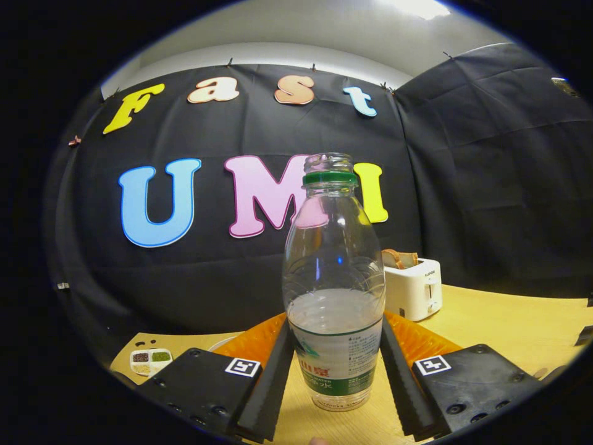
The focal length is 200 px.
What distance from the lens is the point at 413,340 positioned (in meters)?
0.079

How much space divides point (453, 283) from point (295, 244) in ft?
3.423

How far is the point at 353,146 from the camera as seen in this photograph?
0.815 m

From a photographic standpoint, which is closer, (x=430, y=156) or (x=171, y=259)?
(x=171, y=259)

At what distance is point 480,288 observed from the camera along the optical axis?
609 mm

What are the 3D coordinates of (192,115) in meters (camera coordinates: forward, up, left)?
(0.603, 0.469, 0.437)

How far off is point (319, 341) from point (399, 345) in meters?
0.044

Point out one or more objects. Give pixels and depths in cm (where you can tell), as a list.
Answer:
- light wooden table (514, 321)
- white plate (224, 341)
- green-and-white label (338, 358): 8.8 cm

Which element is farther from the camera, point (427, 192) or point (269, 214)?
point (427, 192)

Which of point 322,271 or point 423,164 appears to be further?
point 423,164

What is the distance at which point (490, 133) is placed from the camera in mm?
514

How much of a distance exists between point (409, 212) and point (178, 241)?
981mm

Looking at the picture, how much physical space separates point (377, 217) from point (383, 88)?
1076 millimetres

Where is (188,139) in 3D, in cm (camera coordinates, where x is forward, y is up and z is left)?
(59.5, 33.6, 40.9)

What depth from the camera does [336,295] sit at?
0.305 ft

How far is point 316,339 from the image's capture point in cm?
9.1

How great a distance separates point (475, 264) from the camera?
650mm

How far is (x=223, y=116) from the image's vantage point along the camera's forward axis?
646 mm
